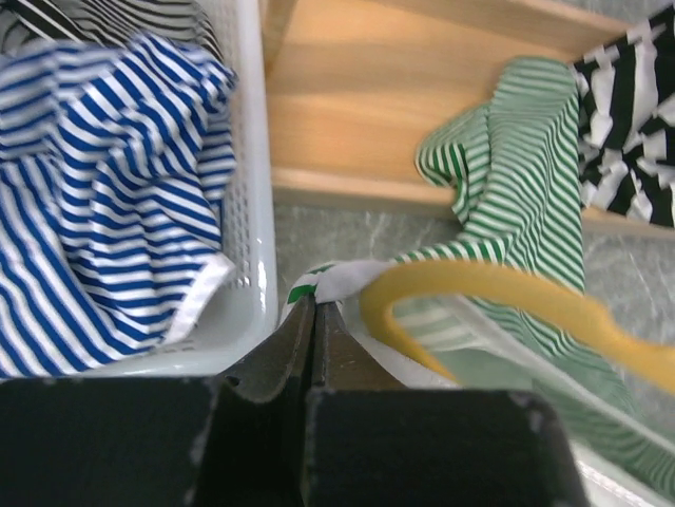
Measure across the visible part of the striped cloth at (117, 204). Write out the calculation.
Actual size ≈ 16.0 cm
Edge pixels: (117, 50), (117, 359)
Apparent size = 359 - 50 = 309 px
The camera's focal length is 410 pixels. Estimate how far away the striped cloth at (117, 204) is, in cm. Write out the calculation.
Distance = focal length × actual size / apparent size = 410 × 16.0 / 309 = 21.2 cm
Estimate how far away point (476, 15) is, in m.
0.44
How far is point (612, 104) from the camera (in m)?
0.38
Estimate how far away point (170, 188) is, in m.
0.25
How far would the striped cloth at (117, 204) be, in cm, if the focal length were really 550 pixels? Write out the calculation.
Distance = focal length × actual size / apparent size = 550 × 16.0 / 309 = 28.5 cm
